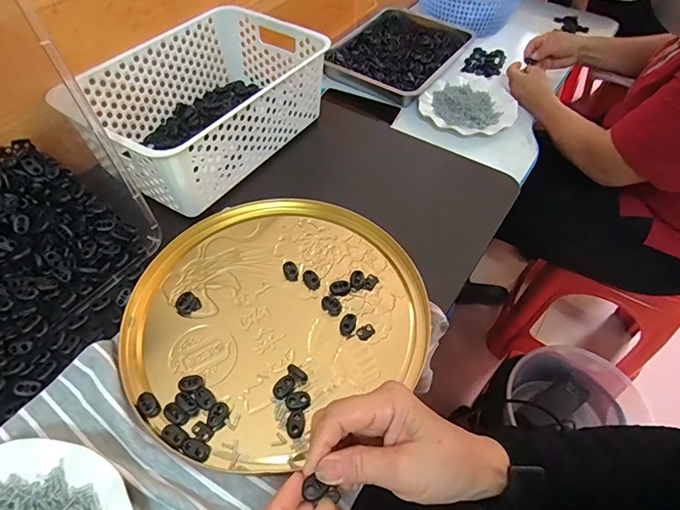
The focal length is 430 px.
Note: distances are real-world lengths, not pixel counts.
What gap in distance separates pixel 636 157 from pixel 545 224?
0.25 m

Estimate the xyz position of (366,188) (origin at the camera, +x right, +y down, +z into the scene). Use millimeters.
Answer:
(42, -104, 669)

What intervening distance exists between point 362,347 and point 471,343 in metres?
1.14

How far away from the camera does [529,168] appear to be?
75.1 centimetres

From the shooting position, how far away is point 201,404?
377mm

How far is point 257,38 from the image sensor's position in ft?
2.13

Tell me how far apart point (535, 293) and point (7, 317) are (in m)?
0.99

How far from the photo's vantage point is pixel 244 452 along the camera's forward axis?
358 millimetres

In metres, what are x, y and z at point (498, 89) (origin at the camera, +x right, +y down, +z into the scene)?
(0.322, -0.336, 0.871)

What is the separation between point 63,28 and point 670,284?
1053 millimetres

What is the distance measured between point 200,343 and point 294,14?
3.001 feet

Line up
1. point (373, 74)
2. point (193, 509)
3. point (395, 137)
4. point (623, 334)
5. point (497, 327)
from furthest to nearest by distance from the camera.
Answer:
point (623, 334), point (497, 327), point (373, 74), point (395, 137), point (193, 509)

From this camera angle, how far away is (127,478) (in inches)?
13.12

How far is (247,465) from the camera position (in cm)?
35.3

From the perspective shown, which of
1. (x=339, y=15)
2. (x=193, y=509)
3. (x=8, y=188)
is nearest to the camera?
(x=193, y=509)

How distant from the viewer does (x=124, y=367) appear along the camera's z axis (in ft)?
1.32

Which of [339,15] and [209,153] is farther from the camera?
[339,15]

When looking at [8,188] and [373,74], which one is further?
[373,74]

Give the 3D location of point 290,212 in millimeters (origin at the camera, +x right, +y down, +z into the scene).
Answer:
(-61, -52, 521)

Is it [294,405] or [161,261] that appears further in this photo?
[161,261]

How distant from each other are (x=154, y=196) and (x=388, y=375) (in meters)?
0.36

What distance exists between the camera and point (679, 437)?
363 mm

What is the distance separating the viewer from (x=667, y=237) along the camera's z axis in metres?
0.72
